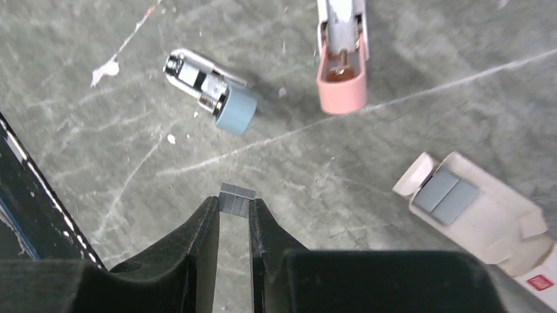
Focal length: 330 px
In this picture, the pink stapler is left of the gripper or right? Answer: right
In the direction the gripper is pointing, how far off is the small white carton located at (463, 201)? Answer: roughly 1.1 inches
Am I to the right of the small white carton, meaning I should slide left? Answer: no
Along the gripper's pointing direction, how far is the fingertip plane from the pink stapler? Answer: roughly 3.7 inches
